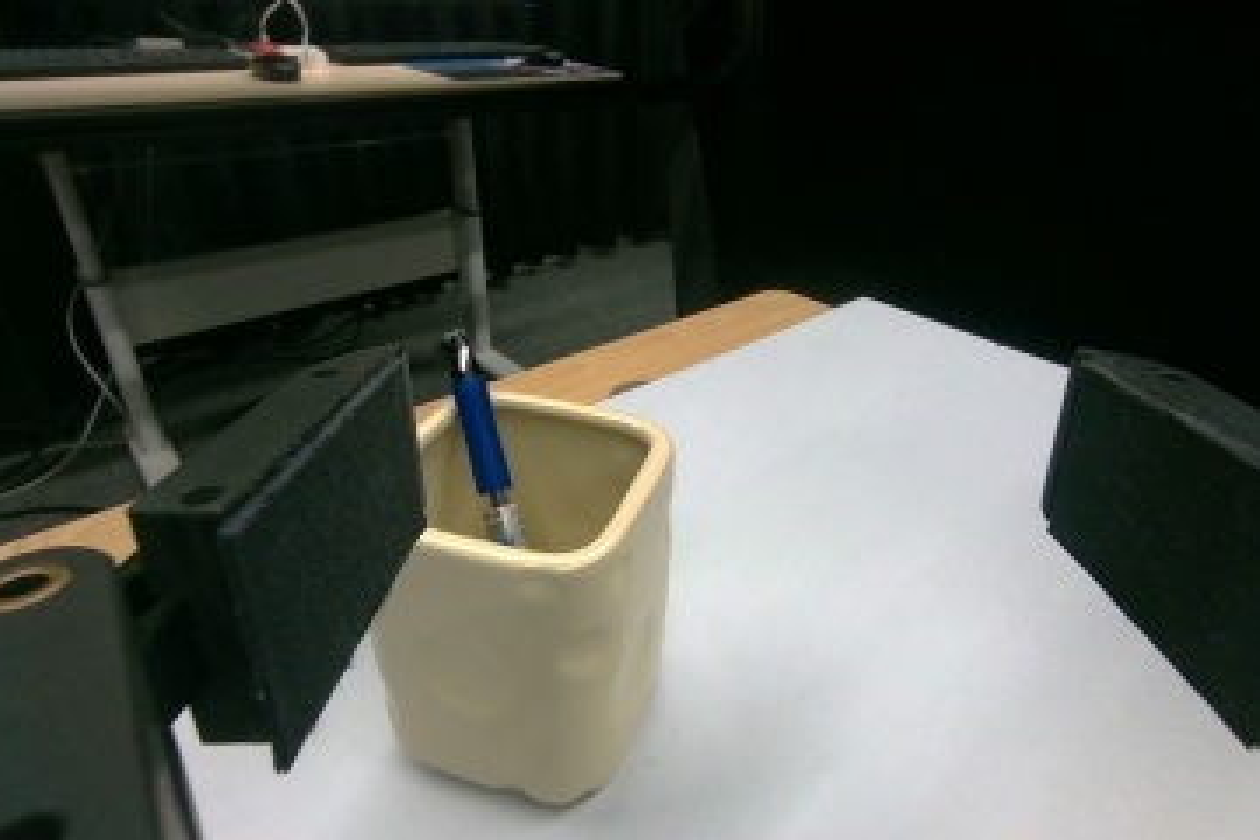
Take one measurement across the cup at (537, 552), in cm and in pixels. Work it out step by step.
Real size ≈ 12.5 cm
Endpoints: (481, 782), (574, 405)
Apparent size = sqrt((574 - 481)^2 + (782 - 405)^2) = 388 px
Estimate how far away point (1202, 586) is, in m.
0.066
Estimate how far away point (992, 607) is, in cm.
34.0
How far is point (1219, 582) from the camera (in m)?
0.064
